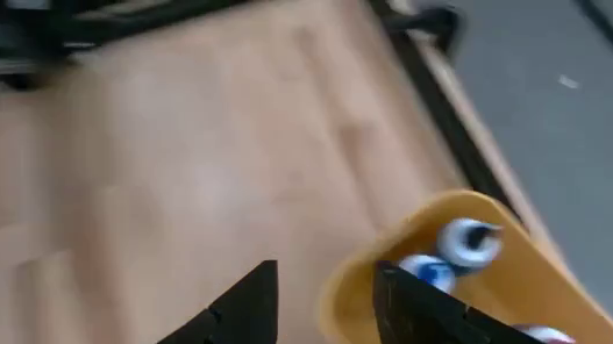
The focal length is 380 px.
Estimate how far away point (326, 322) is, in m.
0.298
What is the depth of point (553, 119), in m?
1.306
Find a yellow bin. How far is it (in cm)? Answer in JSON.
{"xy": [524, 291], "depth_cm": 26.8}
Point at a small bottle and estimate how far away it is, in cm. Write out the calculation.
Location: (425, 266)
Edges: (408, 256), (455, 282)
Size in the image = √((455 - 408)² + (282 - 256)²) = 54 px
Real size ≈ 3.0 cm
Depth = focal length · real size / size in the image = 380 · 3.0 / 54 = 21.1 cm
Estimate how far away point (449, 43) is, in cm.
39.3
